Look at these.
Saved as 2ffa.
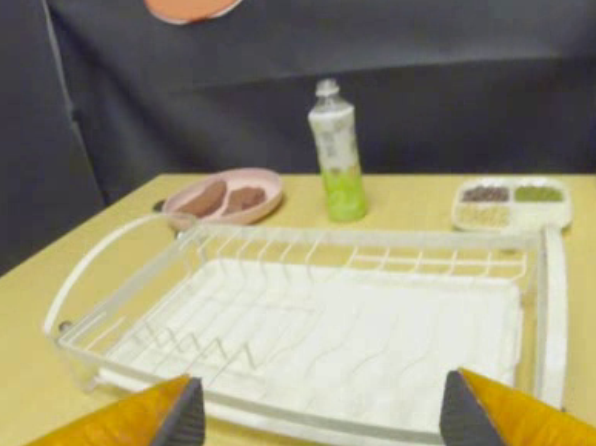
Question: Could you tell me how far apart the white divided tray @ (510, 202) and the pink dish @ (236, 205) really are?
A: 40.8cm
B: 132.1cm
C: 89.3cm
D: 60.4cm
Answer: A

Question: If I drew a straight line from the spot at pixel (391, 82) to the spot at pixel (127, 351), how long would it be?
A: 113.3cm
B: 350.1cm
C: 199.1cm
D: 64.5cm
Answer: D

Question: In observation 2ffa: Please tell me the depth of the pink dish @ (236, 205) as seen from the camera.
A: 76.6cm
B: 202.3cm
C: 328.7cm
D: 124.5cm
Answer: A

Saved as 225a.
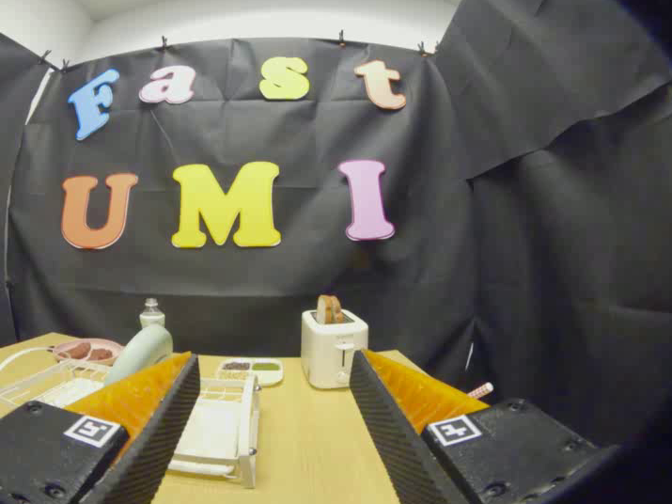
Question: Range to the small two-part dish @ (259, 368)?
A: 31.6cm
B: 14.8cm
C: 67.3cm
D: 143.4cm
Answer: C

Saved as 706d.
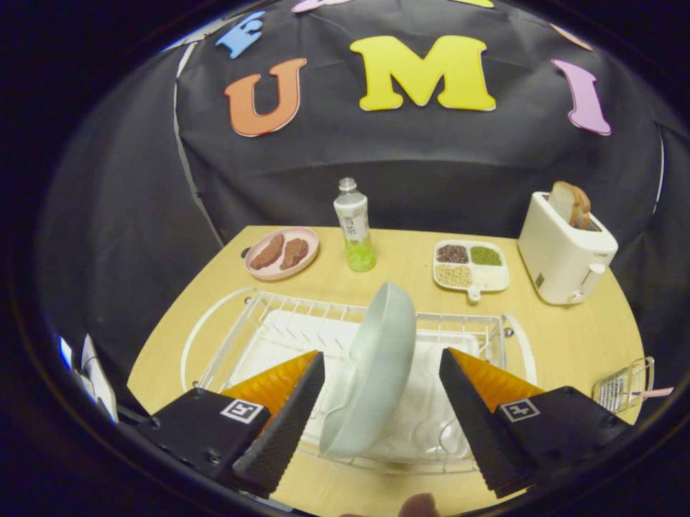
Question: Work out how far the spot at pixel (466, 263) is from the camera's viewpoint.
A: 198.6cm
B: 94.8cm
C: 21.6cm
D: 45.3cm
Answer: D

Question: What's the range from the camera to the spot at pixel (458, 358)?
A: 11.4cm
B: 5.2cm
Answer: A

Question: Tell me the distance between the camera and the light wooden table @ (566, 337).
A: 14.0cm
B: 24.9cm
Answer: B

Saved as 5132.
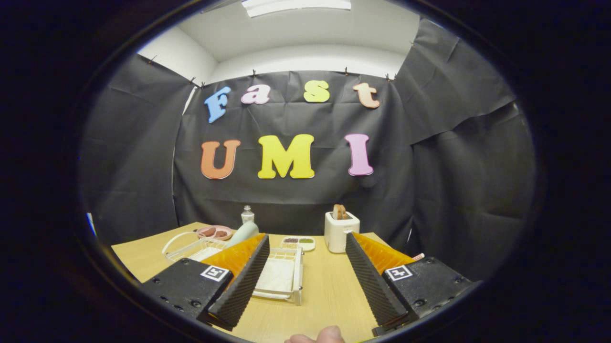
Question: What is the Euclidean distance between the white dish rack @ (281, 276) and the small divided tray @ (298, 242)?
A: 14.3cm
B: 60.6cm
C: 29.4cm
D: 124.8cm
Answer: C

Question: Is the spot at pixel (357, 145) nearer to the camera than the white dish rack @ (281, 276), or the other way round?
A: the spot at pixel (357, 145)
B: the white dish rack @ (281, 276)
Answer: B

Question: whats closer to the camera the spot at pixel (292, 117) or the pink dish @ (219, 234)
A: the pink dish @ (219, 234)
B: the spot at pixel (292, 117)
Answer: A

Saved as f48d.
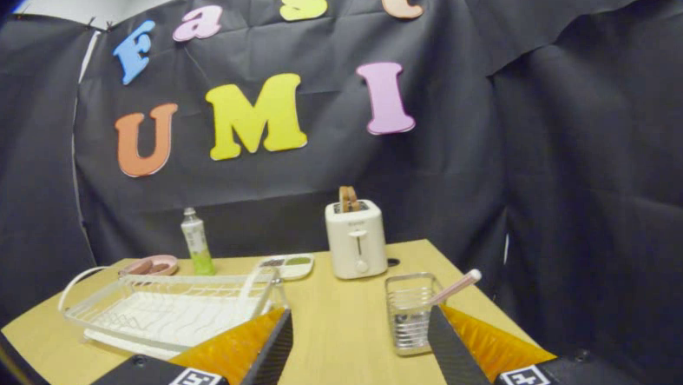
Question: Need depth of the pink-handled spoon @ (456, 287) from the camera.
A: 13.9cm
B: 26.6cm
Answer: B

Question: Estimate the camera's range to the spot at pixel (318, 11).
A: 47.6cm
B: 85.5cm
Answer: B

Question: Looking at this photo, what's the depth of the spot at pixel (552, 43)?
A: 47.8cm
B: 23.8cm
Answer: A

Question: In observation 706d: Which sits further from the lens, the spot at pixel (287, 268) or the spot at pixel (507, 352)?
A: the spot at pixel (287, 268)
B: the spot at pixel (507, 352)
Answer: A

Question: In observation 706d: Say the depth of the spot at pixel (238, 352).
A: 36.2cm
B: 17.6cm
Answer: A

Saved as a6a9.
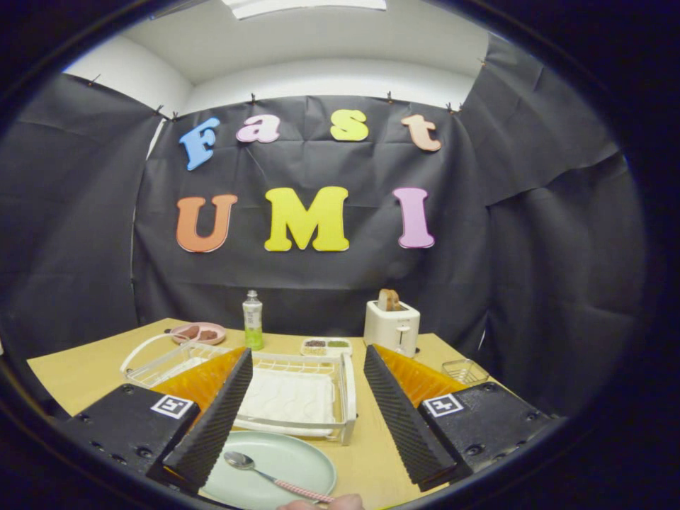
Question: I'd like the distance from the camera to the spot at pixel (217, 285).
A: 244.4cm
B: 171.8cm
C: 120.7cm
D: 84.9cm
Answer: D

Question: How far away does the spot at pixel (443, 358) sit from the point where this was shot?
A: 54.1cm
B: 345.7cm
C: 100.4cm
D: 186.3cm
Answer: A

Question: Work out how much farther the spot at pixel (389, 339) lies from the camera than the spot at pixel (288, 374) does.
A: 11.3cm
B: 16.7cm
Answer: A

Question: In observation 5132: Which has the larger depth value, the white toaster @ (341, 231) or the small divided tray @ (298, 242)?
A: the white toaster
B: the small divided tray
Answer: B

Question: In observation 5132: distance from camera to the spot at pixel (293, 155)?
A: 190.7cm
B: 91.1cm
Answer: B

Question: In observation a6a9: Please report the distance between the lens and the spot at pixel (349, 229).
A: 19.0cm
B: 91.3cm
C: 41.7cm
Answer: B

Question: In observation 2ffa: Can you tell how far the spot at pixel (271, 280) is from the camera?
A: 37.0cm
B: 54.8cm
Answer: B

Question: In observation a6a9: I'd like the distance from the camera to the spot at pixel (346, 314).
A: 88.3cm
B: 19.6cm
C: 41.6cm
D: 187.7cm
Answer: A

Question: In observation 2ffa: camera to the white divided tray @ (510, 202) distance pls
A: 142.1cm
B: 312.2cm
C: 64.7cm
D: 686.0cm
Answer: C

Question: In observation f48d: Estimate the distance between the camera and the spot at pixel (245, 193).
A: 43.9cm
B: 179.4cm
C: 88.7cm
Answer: C

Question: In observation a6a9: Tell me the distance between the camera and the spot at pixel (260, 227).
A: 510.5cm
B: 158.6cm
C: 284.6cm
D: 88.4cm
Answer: D

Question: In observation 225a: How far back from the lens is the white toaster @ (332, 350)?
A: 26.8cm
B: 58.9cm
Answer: B

